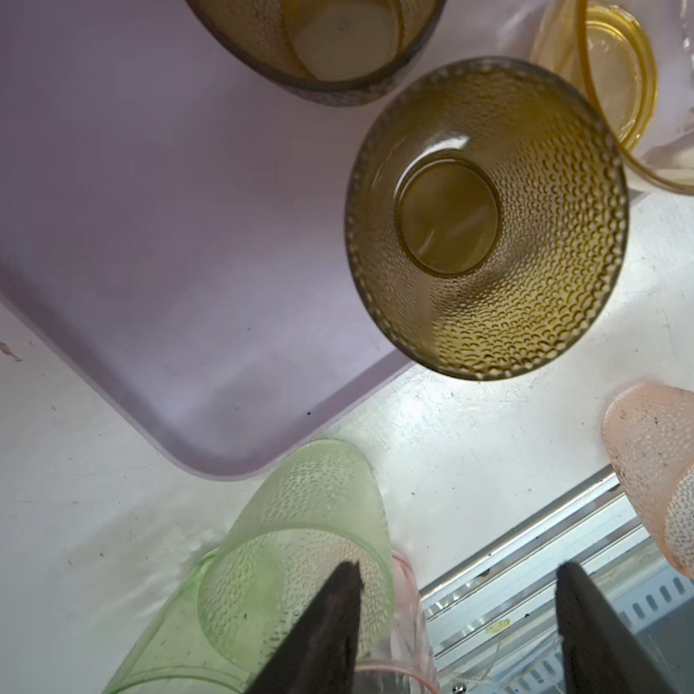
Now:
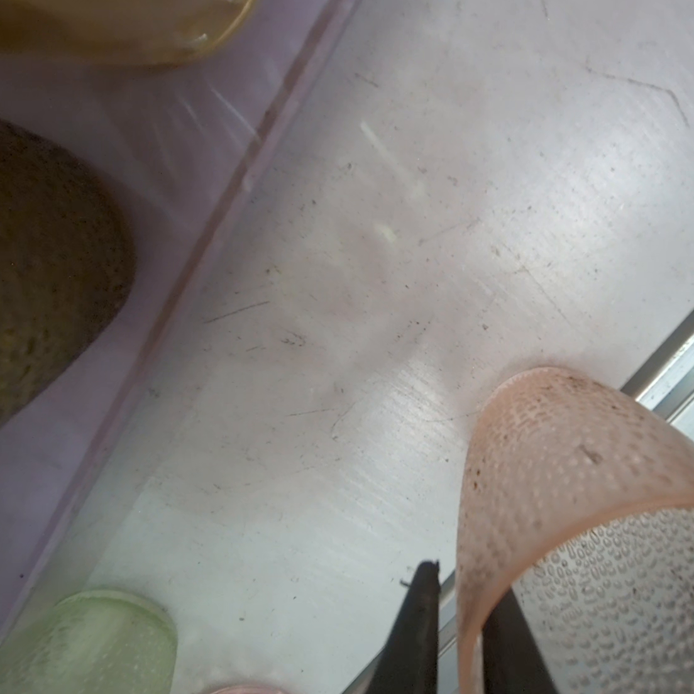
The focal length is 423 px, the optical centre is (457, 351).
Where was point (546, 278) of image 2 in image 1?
[674, 335]
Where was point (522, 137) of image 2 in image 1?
[691, 261]
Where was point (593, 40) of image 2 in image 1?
out of view
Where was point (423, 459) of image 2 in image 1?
[570, 418]
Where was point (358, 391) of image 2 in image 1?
[556, 364]
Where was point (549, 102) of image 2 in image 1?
out of view
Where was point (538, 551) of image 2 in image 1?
out of view
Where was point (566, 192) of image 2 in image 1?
out of view
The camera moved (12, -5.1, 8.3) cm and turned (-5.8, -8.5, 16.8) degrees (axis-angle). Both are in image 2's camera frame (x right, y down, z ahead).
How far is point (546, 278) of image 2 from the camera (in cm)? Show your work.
Same point in image 1: (674, 335)
Lens distortion: small
Without the rotation = (674, 335) rotated by (5.8, 8.5, -16.8) degrees = (742, 210)
Disparity in x = 742 - 546 = 196 px
Pixels from centre = 742 - 457 = 285 px
Depth = (focal length · move right - pixels from centre · move ahead) / disparity = (423 · 12 - 285 · 8.3) / 196 = (5076 - 2365.5) / 196 = 2710.5 / 196 = 13.8 cm
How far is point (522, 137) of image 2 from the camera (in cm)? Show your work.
Same point in image 1: (691, 261)
Lens distortion: small, but non-square pixels can throw off triangulation
Depth ≈ 12.1 cm
